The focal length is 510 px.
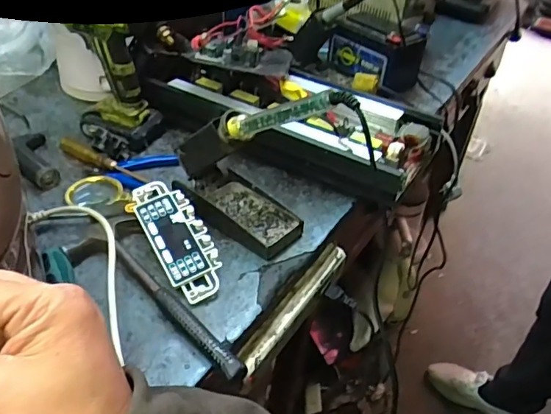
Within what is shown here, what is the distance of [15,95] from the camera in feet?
2.793

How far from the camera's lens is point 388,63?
892 millimetres

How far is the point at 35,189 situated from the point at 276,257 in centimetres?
32.9

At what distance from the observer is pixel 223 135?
560 millimetres

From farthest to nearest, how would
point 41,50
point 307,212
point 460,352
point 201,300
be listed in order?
1. point 460,352
2. point 41,50
3. point 307,212
4. point 201,300

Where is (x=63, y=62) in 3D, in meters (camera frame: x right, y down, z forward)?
(-0.349, -0.238, 0.839)

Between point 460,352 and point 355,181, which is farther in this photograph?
point 460,352

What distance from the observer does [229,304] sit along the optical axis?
53.7cm

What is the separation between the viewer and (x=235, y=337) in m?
0.508

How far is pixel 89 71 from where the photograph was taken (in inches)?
31.99

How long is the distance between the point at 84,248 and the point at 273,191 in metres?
0.251

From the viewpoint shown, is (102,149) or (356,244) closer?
(102,149)

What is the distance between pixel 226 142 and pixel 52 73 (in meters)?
0.503

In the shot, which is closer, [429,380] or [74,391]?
[74,391]

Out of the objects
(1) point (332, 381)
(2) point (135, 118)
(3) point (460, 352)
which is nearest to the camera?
(2) point (135, 118)

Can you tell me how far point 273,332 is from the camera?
55.1 cm

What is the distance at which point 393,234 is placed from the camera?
4.709 feet

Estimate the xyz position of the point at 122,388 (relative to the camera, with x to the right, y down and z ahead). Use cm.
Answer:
(-7.5, 8.9, 25.0)

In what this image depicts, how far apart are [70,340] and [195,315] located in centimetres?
28.7

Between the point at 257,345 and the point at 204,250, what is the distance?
0.383 ft

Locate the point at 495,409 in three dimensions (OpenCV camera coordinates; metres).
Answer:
(0.552, 0.508, 1.277)

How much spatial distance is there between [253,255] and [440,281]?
1.175m

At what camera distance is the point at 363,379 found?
1.320 metres
